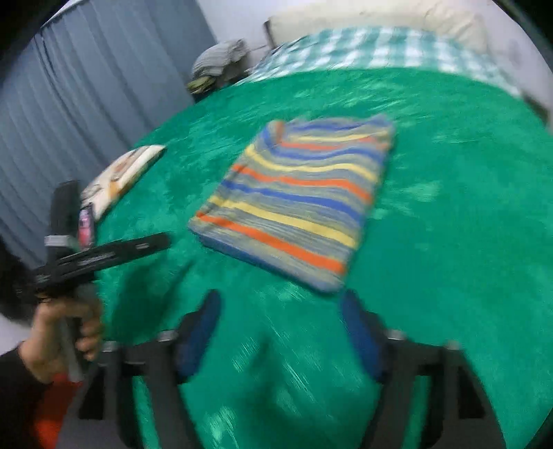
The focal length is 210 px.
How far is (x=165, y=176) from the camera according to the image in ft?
1.354

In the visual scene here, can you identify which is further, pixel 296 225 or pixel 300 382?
pixel 296 225

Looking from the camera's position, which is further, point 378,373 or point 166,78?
point 166,78

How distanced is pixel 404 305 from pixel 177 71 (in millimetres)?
2287

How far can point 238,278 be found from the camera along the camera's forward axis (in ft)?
0.634

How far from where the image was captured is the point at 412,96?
1.055 feet

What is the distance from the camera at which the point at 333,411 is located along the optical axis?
10.4cm

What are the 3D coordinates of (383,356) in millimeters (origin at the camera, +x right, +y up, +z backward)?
(37, -43, -62)

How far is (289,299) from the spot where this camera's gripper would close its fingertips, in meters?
0.039

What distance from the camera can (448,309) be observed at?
114 mm

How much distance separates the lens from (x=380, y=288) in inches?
5.70

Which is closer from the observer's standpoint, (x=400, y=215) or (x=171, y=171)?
(x=400, y=215)

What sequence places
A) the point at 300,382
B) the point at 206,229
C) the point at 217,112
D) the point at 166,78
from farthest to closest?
the point at 166,78 > the point at 217,112 > the point at 206,229 > the point at 300,382

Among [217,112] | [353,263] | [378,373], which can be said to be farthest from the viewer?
[217,112]

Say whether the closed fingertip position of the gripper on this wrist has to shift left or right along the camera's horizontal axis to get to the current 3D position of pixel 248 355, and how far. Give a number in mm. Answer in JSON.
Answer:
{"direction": "left", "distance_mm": 26}

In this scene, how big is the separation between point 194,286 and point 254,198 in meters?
0.114

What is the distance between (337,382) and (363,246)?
0.111 meters

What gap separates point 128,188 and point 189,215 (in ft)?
1.339

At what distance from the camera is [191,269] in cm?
21.8

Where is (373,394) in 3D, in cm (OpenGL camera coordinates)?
(6.2, -10.5, -10.2)

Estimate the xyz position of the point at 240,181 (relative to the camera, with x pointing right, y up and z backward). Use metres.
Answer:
(-0.049, 0.068, -0.252)

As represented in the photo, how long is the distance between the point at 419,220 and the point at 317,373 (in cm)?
15.5

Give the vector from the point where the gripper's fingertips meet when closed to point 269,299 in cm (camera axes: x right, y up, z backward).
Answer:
(-1.0, -1.5, -4.1)

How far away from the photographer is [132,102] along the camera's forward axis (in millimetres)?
1254

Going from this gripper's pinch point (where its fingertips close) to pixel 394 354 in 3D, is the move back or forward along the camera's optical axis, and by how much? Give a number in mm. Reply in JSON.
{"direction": "back", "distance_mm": 70}

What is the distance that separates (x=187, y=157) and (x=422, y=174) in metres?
0.453

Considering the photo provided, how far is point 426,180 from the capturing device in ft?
0.608
